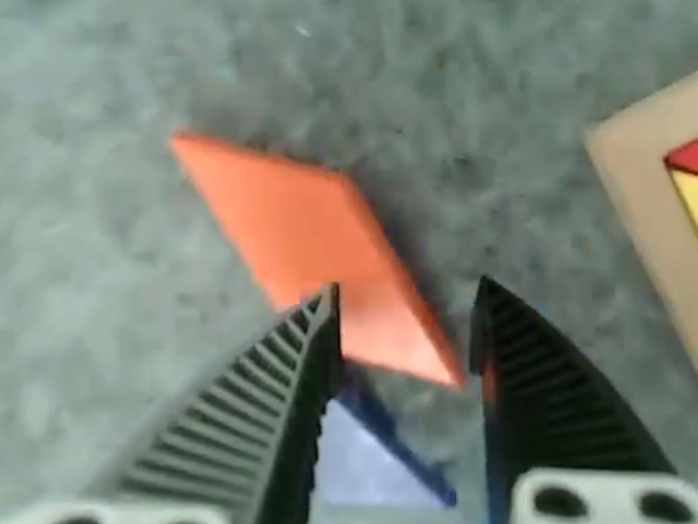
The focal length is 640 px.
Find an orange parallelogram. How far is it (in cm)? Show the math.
Pixel: (315, 248)
Edges: (266, 293), (376, 219)
Span in the image = sqrt((376 - 266)**2 + (293 - 219)**2) = 133 px
True span ~ 2.8 cm
Depth = focal length * true span / span in the image = 640 * 2.8 / 133 = 13.5 cm
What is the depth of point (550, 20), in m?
0.123
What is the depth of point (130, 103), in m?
0.129
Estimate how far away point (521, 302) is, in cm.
11.4
